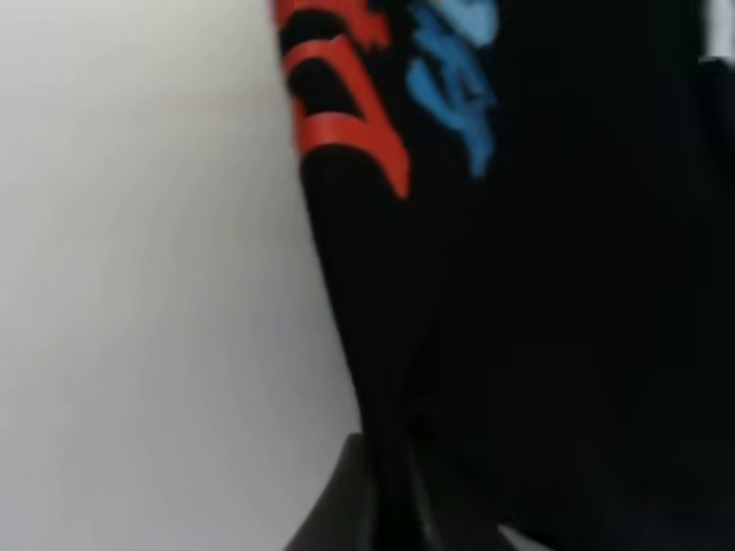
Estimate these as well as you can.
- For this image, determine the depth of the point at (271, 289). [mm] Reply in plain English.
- The distance between the lens and the point at (271, 289) is 276 mm.
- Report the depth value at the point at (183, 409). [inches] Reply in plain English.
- Measured from the camera, the point at (183, 409) is 10.6 in away.
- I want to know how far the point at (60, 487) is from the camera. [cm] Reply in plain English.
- The range from the camera to the point at (60, 487) is 26.6 cm.
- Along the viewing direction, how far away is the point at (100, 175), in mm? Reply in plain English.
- From the lens, the point at (100, 175) is about 275 mm away.
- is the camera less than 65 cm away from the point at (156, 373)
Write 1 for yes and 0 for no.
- 1
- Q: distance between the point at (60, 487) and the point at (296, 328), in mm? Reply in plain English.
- Measured point to point, the point at (60, 487) and the point at (296, 328) are 106 mm apart.
